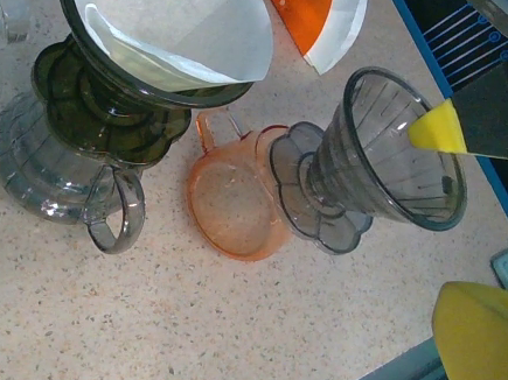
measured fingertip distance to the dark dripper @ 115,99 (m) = 0.155
